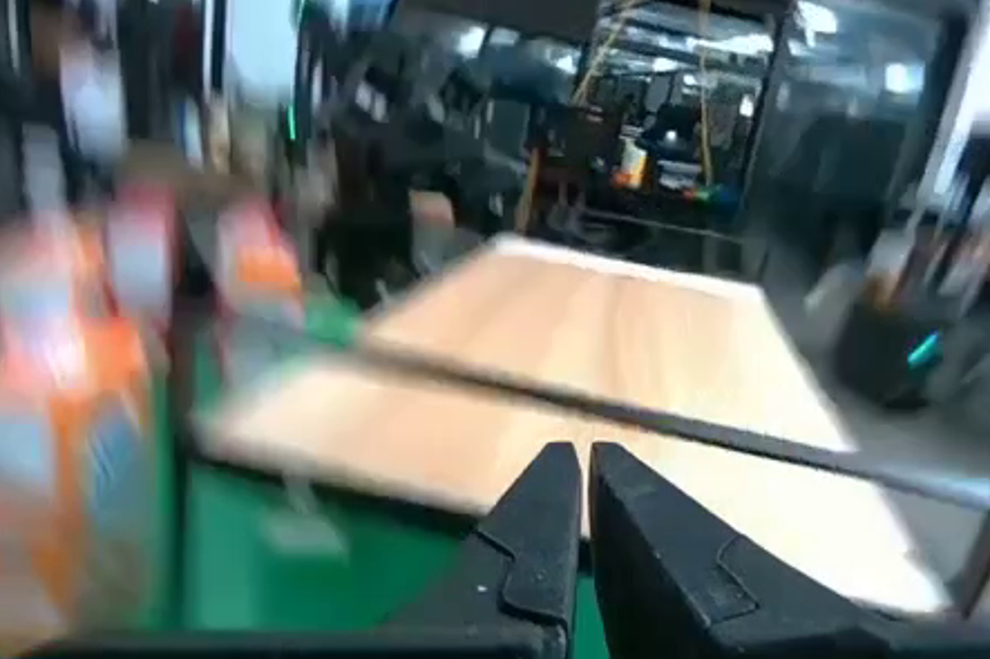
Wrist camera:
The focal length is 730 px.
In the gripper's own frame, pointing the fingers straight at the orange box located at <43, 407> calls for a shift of 190 mm to the left and 56 mm down.
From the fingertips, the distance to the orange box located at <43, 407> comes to 248 mm.
